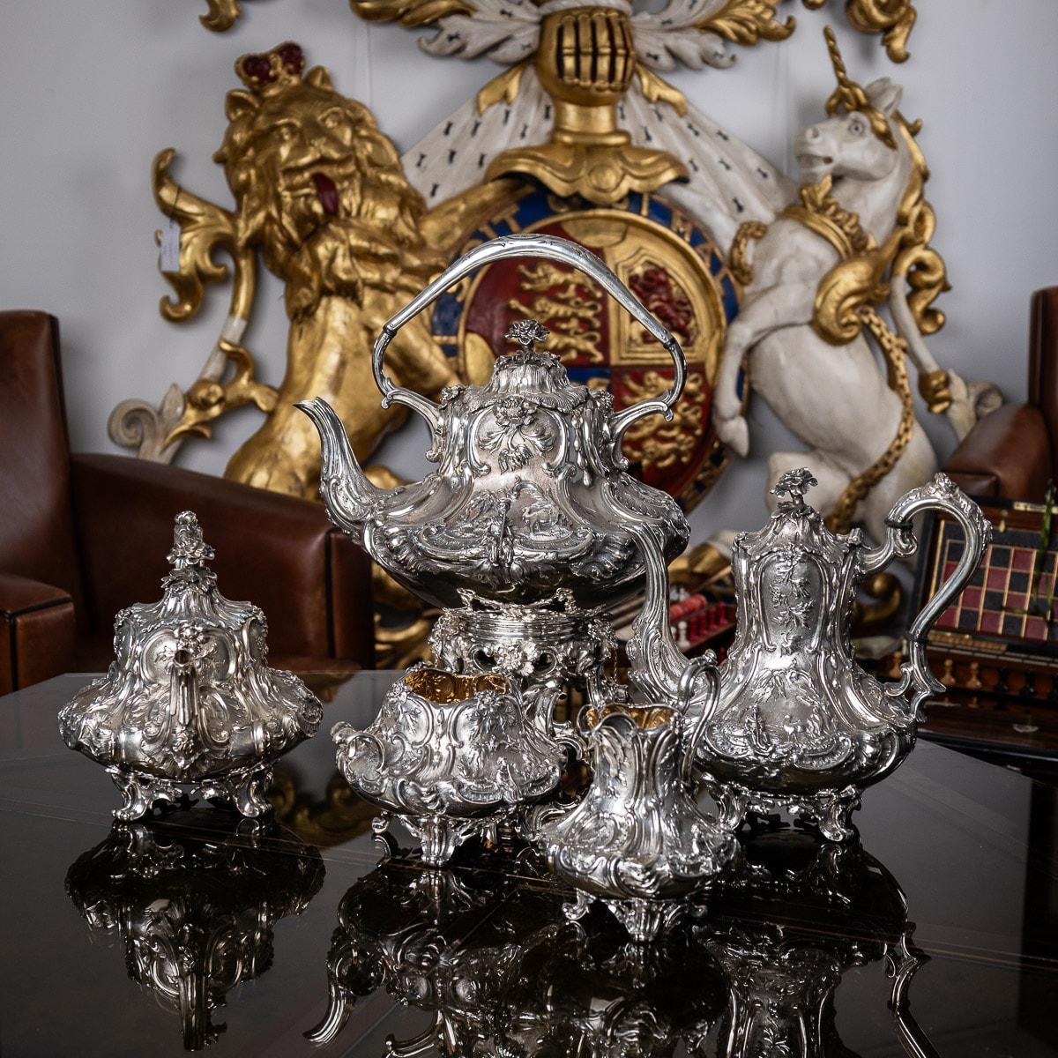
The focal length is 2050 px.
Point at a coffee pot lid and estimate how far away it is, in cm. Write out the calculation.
Pixel: (798, 523)
Opposite edges: (771, 513), (859, 545)
Apparent size = √((859 − 771)² + (545 − 513)²) = 94 px
Actual size ≈ 6.8 cm
Depth = focal length × actual size / apparent size = 2050 × 6.8 / 94 = 148.3 cm
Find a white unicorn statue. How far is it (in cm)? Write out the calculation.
Pixel: (836, 308)
Opposite edges: (831, 33), (845, 528)
Apparent size = √((845 − 831)² + (528 − 33)²) = 495 px
Actual size ≈ 76.2 cm
Depth = focal length × actual size / apparent size = 2050 × 76.2 / 495 = 315.6 cm
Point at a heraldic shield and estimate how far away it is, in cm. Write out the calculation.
Pixel: (599, 322)
Opposite edges: (488, 220), (724, 451)
Apparent size = √((724 − 488)² + (451 − 220)²) = 330 px
Actual size ≈ 51.3 cm
Depth = focal length × actual size / apparent size = 2050 × 51.3 / 330 = 318.7 cm
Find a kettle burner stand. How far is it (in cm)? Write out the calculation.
Pixel: (525, 641)
Opposite edges: (432, 635), (615, 647)
Apparent size = √((615 − 432)² + (647 − 635)²) = 183 px
Actual size ≈ 14.8 cm
Depth = focal length × actual size / apparent size = 2050 × 14.8 / 183 = 165.8 cm
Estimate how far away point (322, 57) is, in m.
3.26
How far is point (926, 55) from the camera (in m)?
3.28
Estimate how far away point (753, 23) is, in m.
3.20
